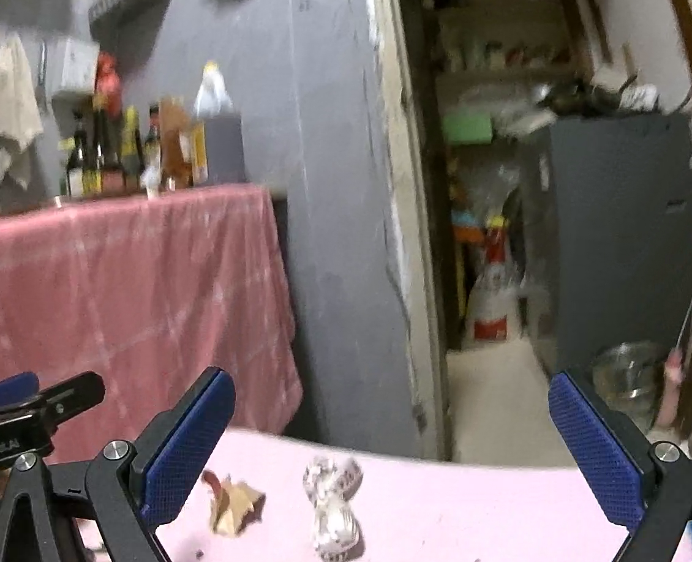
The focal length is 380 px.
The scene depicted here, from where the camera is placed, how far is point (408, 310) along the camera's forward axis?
0.71m

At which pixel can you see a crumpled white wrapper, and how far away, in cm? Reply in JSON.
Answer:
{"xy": [332, 511], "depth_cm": 22.2}

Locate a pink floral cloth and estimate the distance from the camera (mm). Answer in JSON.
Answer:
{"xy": [483, 526], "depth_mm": 214}

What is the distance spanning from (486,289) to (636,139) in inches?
35.38

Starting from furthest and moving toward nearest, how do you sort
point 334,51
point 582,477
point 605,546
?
point 334,51
point 582,477
point 605,546

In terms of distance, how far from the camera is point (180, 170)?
24.87 inches

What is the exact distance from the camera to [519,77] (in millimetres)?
1554

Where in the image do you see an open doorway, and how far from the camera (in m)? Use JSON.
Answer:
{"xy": [513, 219], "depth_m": 1.502}

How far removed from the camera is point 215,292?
1.642 feet

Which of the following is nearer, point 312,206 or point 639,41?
point 312,206

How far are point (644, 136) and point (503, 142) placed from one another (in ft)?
2.95

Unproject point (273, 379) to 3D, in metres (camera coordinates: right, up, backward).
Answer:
(-0.124, -0.166, -0.614)

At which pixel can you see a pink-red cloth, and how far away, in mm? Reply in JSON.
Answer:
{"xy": [103, 294], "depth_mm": 329}

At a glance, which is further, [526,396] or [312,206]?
[526,396]

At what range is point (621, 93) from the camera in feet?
3.02

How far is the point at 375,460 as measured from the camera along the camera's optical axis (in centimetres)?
31.3

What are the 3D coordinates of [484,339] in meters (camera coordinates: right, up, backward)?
(0.596, -0.261, -1.555)

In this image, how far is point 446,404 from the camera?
847 mm

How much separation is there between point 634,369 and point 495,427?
446mm

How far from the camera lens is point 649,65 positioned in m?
0.86

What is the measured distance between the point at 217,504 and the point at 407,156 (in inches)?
23.72
